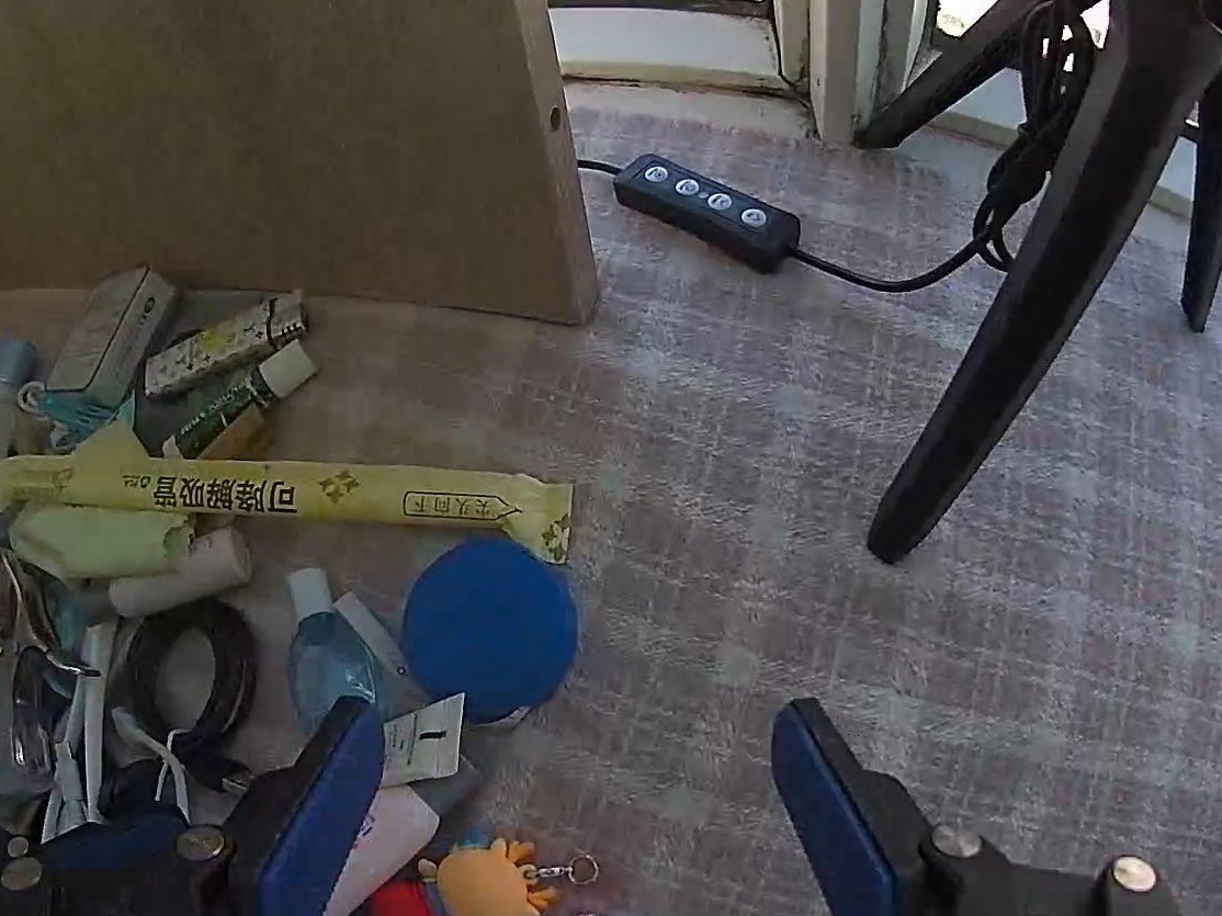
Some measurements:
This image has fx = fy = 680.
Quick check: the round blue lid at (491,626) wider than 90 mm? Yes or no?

No

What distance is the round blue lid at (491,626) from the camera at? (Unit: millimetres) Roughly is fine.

181 mm

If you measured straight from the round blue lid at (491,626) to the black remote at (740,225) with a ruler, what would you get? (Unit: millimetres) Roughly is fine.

149 mm

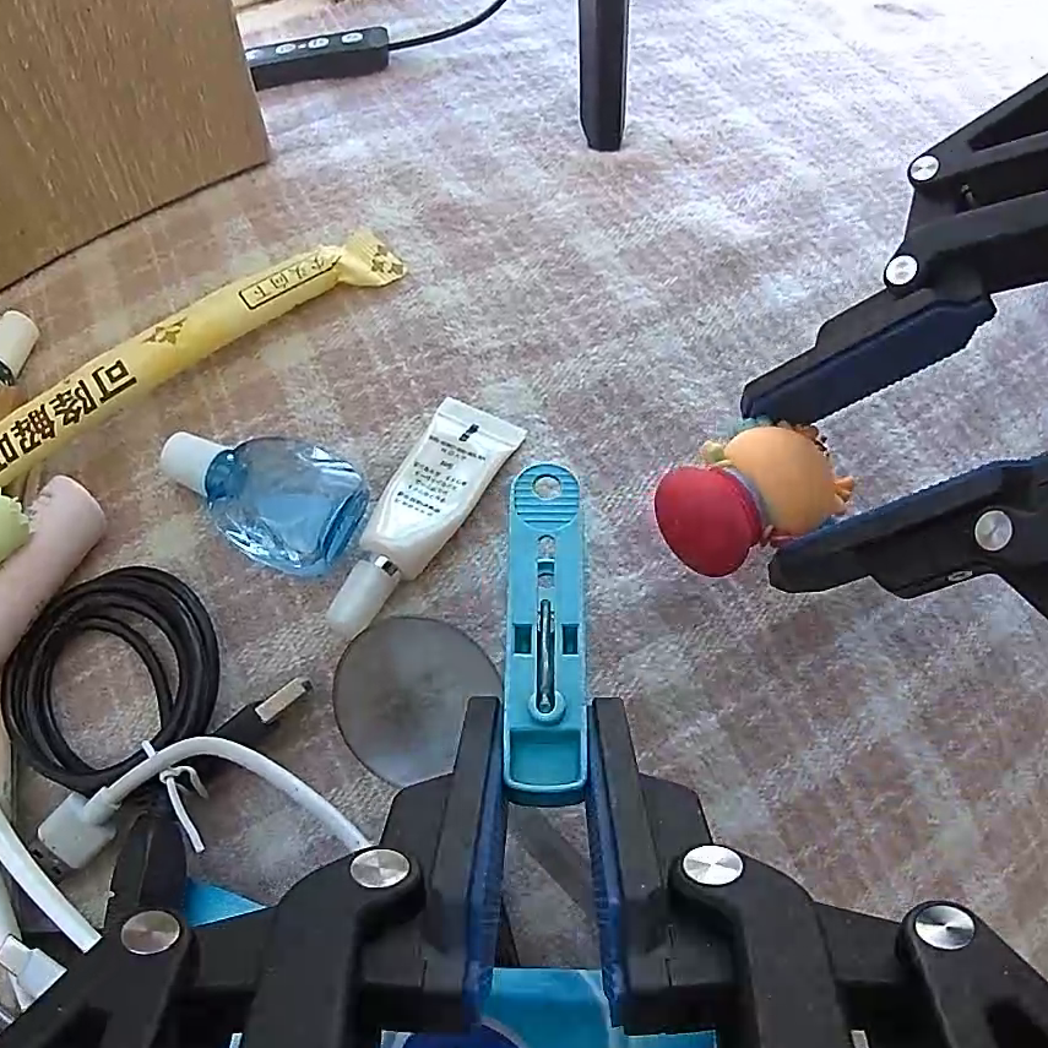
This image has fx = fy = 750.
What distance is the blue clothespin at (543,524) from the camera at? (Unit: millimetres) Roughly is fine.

123 mm

